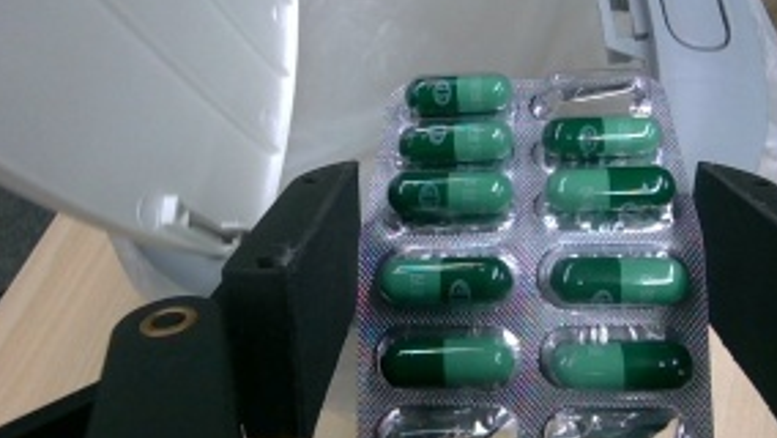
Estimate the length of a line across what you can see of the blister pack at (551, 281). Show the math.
True size ≈ 5.1 cm
Endpoints: (359, 281), (704, 281)
Size in the image = 704 − 359 = 345 px
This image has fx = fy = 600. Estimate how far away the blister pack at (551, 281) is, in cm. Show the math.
Depth = focal length × true size ÷ size in the image = 600 × 5.1 ÷ 345 = 8.9 cm
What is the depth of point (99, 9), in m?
0.13
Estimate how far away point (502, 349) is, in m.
0.08
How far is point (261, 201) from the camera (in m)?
0.19
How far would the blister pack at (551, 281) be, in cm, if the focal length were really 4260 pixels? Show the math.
Depth = focal length × true size ÷ size in the image = 4260 × 5.1 ÷ 345 = 63.0 cm
